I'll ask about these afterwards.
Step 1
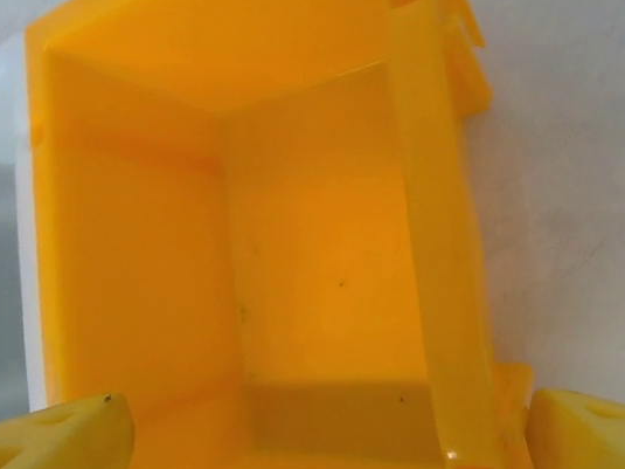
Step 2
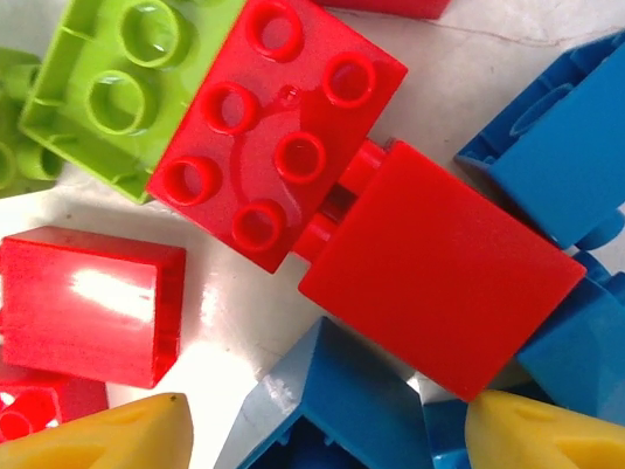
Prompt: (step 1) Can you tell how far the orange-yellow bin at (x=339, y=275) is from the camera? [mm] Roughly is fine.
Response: 170 millimetres.

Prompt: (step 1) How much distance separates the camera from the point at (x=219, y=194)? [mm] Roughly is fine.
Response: 192 millimetres.

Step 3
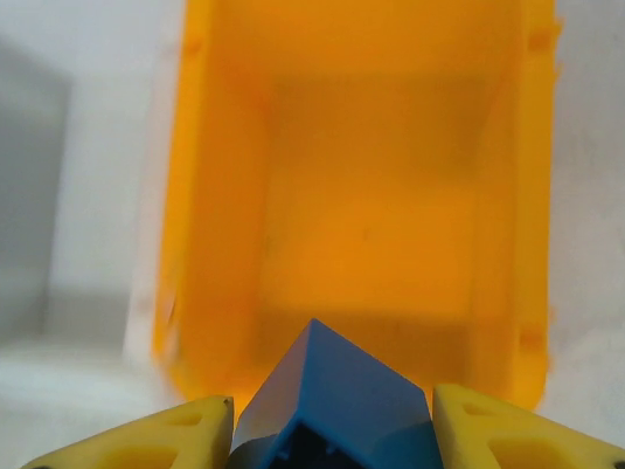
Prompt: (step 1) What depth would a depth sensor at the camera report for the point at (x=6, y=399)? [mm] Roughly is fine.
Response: 224 millimetres.

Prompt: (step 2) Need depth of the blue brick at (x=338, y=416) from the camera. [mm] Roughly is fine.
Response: 80 millimetres.

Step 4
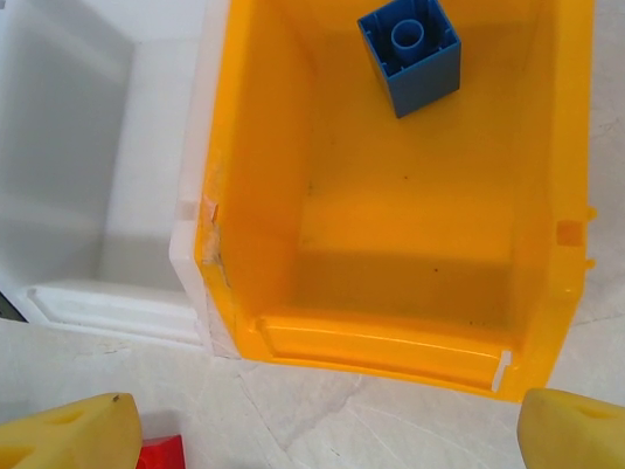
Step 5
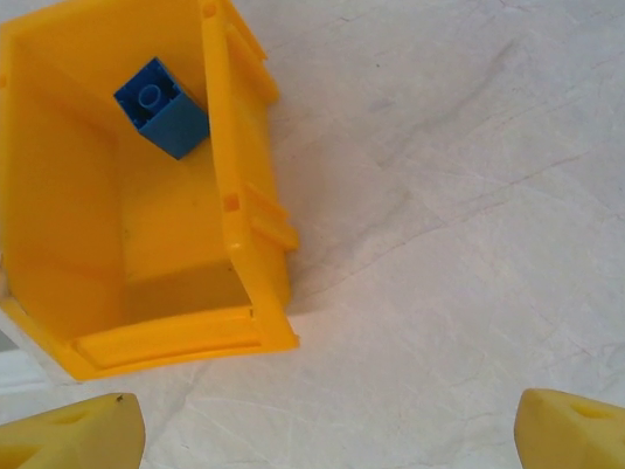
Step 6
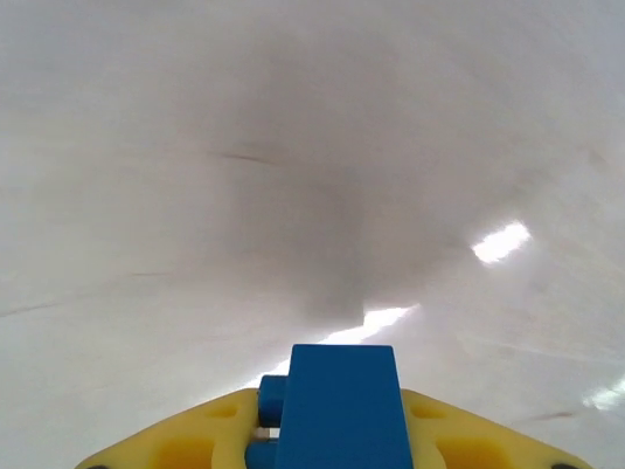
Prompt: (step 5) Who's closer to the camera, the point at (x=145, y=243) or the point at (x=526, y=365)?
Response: The point at (x=526, y=365).

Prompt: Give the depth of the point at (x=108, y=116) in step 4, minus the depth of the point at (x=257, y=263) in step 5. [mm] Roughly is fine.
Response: 79 millimetres.

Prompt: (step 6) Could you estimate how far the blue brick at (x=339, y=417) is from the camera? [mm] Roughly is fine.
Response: 69 millimetres.

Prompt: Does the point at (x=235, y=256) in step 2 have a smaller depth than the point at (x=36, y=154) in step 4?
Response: Yes.

